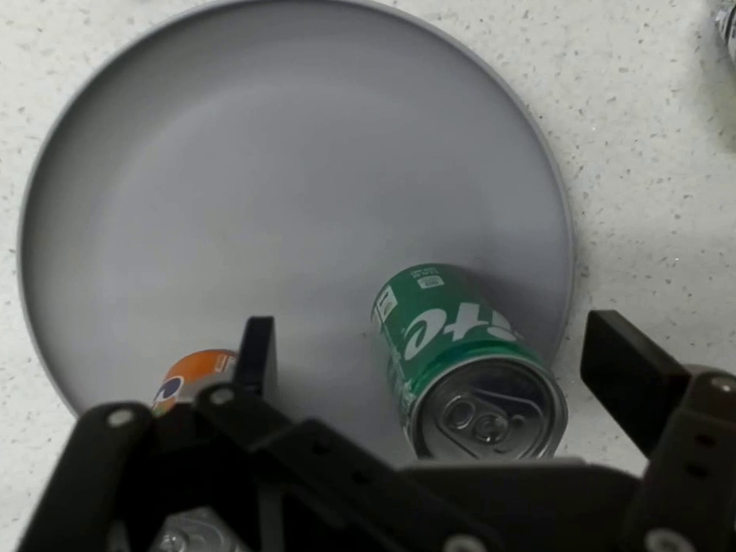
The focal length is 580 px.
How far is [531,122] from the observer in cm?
26.9

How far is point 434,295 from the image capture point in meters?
0.247

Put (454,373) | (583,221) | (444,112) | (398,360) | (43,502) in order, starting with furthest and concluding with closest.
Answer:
(583,221)
(444,112)
(398,360)
(454,373)
(43,502)

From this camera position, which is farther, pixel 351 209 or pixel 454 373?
pixel 351 209

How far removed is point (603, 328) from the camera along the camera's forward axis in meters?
0.155

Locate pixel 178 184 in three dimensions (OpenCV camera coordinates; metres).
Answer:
(-0.089, -0.043, 0.264)

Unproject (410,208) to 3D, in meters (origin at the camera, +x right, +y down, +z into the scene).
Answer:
(0.020, -0.032, 0.281)

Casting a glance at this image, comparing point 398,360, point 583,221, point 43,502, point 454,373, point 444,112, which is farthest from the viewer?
point 583,221

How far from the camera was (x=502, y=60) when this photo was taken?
0.267 meters

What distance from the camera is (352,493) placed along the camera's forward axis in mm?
83

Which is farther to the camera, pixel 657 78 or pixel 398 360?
pixel 657 78

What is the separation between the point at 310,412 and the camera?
0.309 metres

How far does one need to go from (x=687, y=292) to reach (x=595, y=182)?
3.15 inches

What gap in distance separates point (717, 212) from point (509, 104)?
0.120m

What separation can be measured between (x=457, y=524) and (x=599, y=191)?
0.246 meters

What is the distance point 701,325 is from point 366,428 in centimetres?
18.4

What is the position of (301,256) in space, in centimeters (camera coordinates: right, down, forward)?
(-3.3, -0.9, 28.2)

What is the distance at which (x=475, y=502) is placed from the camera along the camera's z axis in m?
0.091

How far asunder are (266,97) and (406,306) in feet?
0.369

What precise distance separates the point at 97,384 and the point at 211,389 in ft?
0.676

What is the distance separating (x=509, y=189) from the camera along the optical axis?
28.2 cm

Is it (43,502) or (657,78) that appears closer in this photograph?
(43,502)

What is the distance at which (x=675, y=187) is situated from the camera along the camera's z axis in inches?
11.53
